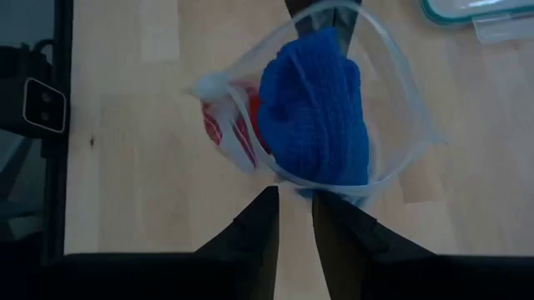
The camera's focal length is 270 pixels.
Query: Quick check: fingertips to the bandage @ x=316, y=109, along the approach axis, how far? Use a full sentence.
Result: The gripper's remaining advance to be level with the bandage @ x=316, y=109 is 5 millimeters.
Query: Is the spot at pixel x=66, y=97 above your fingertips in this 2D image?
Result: Yes.
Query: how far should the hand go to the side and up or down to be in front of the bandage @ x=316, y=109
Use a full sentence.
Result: The horizontal and vertical correction to target the bandage @ x=316, y=109 is 7 millimeters right and 35 millimeters up.
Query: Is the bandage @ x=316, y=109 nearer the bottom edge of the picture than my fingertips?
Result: No.
